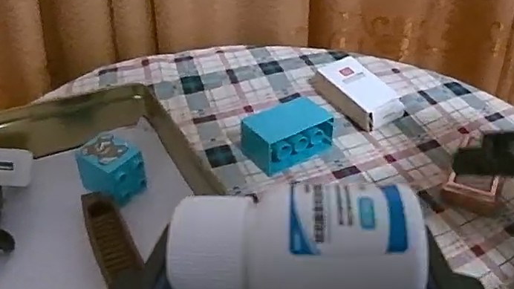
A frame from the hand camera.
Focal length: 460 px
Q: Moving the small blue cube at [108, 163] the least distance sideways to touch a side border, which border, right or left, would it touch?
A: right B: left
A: B: left
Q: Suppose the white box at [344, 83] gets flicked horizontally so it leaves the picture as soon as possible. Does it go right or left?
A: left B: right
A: B: right
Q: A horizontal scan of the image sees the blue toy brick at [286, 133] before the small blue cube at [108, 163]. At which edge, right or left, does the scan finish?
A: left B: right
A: A: left
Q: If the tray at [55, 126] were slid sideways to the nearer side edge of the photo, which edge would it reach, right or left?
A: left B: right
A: A: left
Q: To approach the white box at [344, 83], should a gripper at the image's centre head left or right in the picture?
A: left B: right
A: B: right
